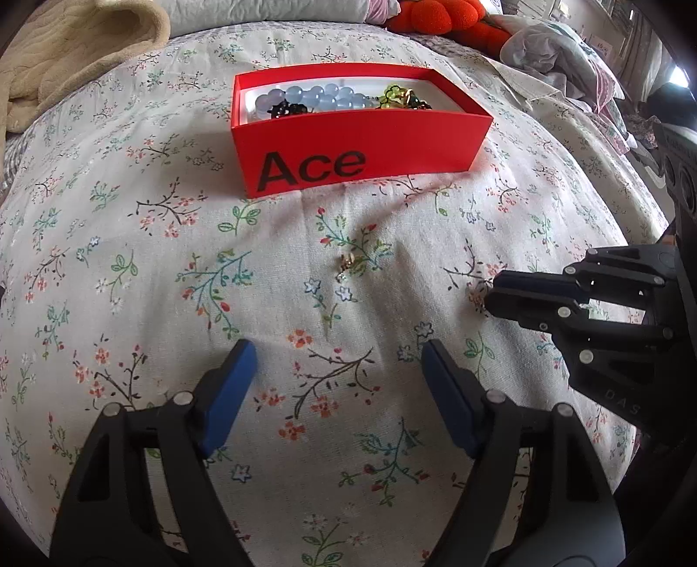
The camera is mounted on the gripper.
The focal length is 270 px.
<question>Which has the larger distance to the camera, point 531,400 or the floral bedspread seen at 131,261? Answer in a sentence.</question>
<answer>As for point 531,400 and the floral bedspread seen at 131,261, the farther away is the floral bedspread seen at 131,261.</answer>
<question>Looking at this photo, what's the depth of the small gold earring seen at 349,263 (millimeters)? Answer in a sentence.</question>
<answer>The distance between the lens and the small gold earring seen at 349,263 is 147 mm.</answer>
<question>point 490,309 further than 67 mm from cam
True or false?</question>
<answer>True</answer>
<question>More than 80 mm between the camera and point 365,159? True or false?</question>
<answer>True</answer>
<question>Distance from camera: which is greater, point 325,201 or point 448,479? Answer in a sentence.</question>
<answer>For point 325,201 versus point 448,479, the deeper object is point 325,201.</answer>
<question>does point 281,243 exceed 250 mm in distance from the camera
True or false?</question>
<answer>False</answer>
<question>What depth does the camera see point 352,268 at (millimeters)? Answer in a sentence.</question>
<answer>The depth at point 352,268 is 146 mm.</answer>
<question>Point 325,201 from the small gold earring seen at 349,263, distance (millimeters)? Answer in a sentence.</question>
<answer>In the real scene, point 325,201 and the small gold earring seen at 349,263 are separated by 42 mm, point to point.</answer>
